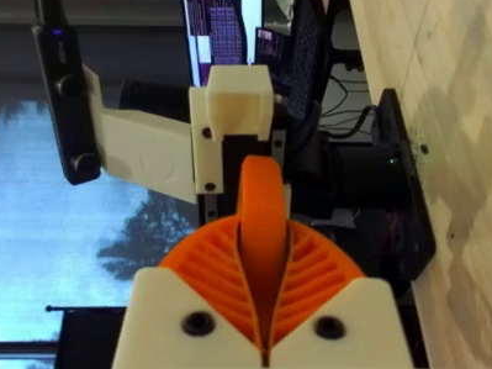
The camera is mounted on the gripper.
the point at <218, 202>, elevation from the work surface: 177 millimeters.
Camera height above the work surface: 162 millimeters.
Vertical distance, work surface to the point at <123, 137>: 249 millimeters.
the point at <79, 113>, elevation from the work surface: 282 millimeters.
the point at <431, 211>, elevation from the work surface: 0 millimeters.
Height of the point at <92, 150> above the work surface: 278 millimeters.
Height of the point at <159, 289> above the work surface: 181 millimeters.
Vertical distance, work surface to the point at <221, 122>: 172 millimeters.
